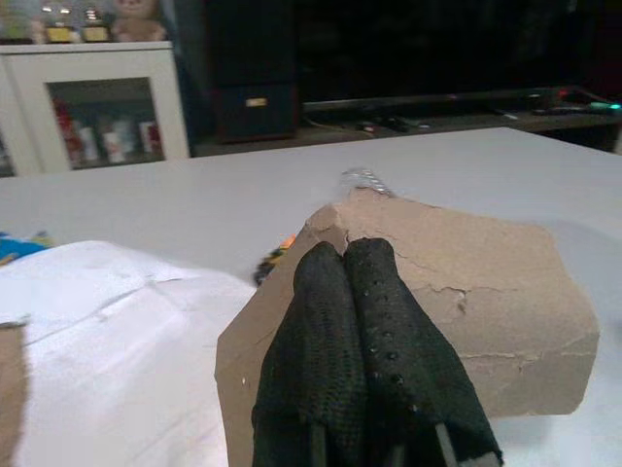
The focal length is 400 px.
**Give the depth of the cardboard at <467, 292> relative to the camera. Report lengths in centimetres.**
11.3

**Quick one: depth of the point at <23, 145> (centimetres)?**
93.0

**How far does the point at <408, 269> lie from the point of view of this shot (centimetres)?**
11.3

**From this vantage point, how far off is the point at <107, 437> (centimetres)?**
14.8

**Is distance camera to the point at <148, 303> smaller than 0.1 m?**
no

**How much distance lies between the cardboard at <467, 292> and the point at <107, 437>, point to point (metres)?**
0.141

